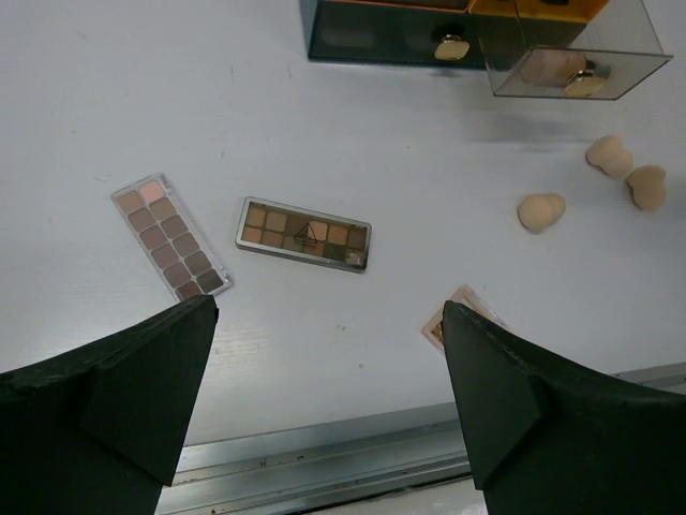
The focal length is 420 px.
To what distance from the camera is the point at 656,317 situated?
486 mm

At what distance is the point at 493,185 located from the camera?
1.615 feet

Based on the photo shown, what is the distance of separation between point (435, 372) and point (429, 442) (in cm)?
6.4

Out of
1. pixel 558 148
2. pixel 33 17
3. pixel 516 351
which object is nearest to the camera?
pixel 516 351

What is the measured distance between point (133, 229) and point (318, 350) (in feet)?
0.67

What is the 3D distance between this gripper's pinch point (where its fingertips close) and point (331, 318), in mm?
255

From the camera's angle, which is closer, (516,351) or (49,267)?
(516,351)

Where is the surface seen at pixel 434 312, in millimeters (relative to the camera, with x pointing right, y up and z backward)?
(93, -52, -426)

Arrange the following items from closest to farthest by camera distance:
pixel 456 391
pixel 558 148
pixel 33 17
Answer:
1. pixel 456 391
2. pixel 33 17
3. pixel 558 148

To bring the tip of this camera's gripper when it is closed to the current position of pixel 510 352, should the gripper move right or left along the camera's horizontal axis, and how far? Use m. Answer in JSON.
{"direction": "right", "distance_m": 0.044}

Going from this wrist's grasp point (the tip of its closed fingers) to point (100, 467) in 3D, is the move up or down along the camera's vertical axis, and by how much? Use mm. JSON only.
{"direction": "down", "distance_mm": 24}

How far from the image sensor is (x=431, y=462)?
0.39m

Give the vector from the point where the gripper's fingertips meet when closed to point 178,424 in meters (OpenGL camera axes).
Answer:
(-0.041, -0.030, 0.029)

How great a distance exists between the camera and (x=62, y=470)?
7.1 centimetres

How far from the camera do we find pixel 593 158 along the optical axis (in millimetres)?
527

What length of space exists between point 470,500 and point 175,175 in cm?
40.9

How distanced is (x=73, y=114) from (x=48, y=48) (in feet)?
0.27

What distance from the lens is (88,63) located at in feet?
1.40

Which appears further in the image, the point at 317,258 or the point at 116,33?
the point at 116,33

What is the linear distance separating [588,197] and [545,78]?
183 mm

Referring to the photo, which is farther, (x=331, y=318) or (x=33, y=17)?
(x=33, y=17)

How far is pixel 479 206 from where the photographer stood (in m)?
0.48

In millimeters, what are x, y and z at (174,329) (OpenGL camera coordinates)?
(-46, -19, -115)

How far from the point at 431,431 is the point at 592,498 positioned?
354 mm

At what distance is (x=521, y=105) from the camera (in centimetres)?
54.2

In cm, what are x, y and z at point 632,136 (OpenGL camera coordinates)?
(39.7, 17.0, -57.0)

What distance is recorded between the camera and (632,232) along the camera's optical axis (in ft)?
1.70
